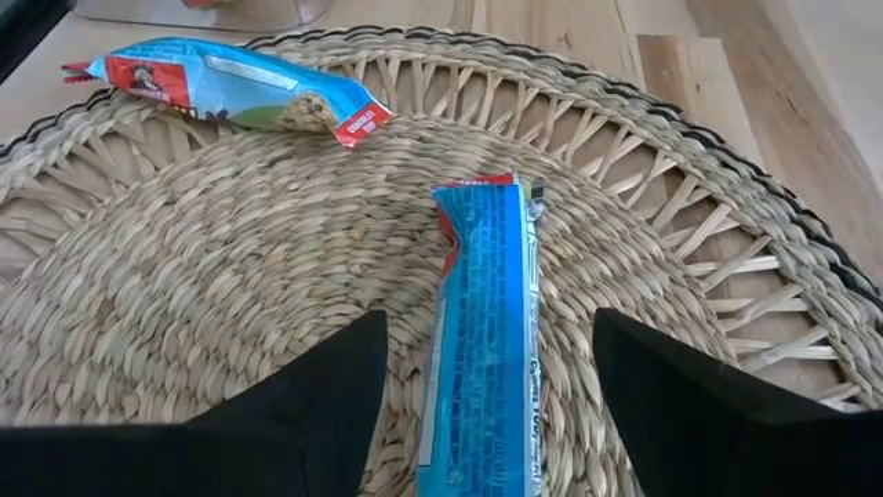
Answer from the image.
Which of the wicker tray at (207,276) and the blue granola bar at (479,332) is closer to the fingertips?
The blue granola bar
